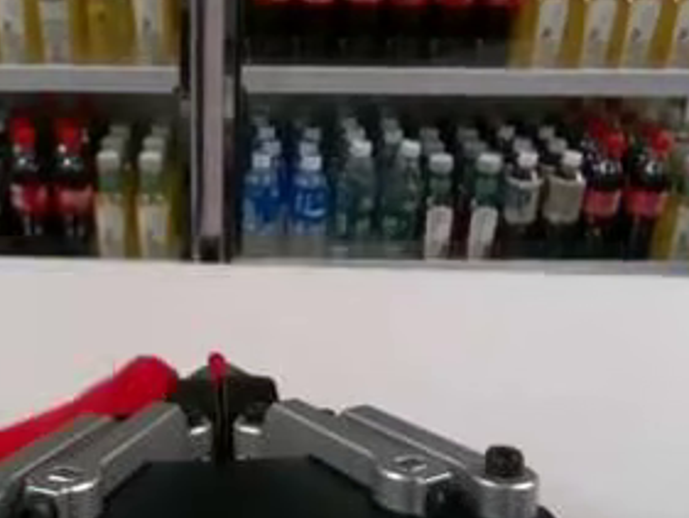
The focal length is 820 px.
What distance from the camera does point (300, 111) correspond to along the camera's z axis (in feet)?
5.03

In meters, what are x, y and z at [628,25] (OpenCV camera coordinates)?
(0.435, -0.362, 1.330)

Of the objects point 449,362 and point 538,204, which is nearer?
point 449,362

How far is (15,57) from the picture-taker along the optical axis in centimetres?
122.3

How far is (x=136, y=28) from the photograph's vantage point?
4.044ft

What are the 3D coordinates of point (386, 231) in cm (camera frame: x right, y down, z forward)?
(6.6, -4.6, 141.4)

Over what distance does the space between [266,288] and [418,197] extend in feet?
3.02

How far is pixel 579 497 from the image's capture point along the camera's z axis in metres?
0.36

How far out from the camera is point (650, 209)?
144.4 cm

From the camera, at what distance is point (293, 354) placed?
1.430ft

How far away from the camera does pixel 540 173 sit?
1414 mm

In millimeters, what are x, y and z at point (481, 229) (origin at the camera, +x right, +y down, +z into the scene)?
(226, -49, 1419)

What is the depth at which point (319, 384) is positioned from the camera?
0.41 metres

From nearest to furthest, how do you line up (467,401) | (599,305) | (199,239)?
(467,401) → (599,305) → (199,239)

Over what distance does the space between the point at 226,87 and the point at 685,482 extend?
3.074ft

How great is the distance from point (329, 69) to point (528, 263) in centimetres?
47.9

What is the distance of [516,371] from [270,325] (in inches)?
5.28

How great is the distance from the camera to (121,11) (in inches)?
48.18

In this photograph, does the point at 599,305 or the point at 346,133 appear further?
the point at 346,133

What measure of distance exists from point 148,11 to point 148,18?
0.01 meters

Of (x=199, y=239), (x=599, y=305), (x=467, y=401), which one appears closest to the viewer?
(x=467, y=401)

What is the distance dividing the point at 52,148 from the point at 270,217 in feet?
1.28
